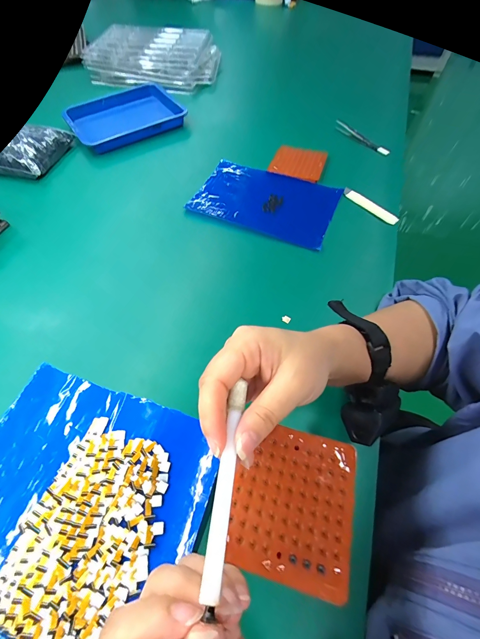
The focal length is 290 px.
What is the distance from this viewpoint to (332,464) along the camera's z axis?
0.206 meters

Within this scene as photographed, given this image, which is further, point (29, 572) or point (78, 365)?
point (78, 365)

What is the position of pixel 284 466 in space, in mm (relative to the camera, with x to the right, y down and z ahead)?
(32, 105, 207)

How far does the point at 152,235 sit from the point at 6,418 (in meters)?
0.305

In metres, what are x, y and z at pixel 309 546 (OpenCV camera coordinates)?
(0.043, 0.142, 0.181)

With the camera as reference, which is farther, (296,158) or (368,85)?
(296,158)

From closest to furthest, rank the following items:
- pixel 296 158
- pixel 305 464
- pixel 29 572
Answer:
pixel 305 464 < pixel 29 572 < pixel 296 158

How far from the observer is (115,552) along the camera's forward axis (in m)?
0.240

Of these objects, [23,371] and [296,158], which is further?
[296,158]

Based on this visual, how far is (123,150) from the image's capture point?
0.565 metres

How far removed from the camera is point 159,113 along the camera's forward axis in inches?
24.80

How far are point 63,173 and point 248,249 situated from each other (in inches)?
14.79

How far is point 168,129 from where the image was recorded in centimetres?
59.2

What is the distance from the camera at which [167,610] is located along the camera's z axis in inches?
4.64

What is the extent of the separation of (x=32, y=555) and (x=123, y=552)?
7.6cm

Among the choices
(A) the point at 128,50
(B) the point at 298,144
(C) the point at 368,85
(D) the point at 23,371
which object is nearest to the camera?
(D) the point at 23,371

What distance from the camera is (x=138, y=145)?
1.900 ft

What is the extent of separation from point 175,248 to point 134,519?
342mm

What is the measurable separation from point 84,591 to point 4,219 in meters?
0.493

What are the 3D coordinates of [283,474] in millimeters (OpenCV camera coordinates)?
(31, 109, 204)

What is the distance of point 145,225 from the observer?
0.474m

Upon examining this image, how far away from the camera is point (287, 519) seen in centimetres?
19.0

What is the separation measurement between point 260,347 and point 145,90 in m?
0.729
